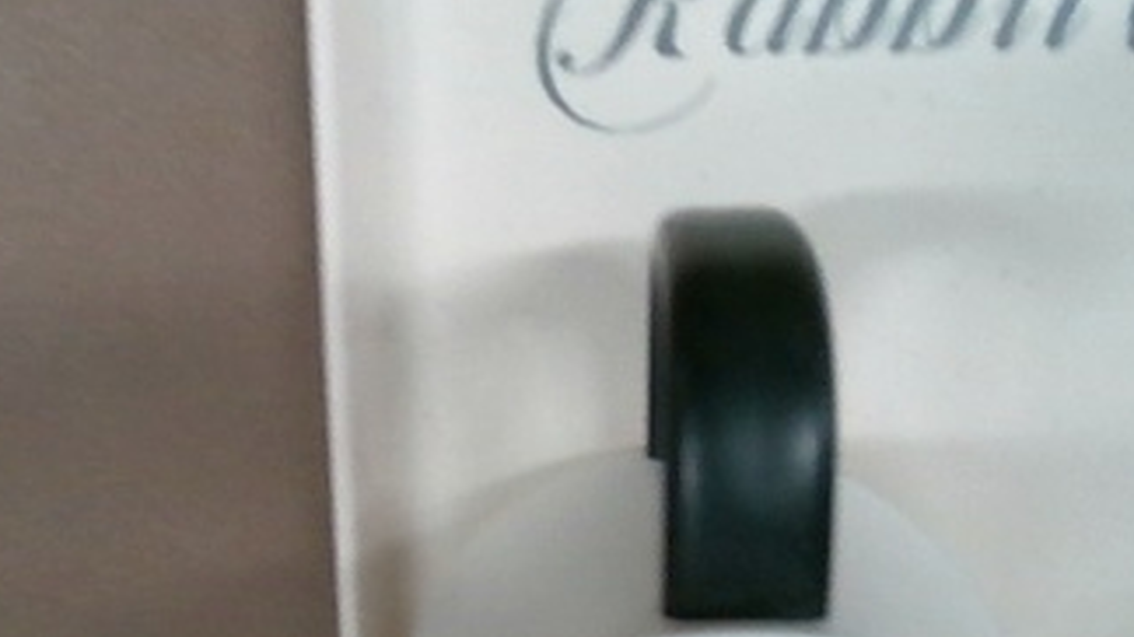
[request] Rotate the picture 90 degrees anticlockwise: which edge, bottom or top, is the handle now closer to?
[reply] top
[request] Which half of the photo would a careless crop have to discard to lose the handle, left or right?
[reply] right
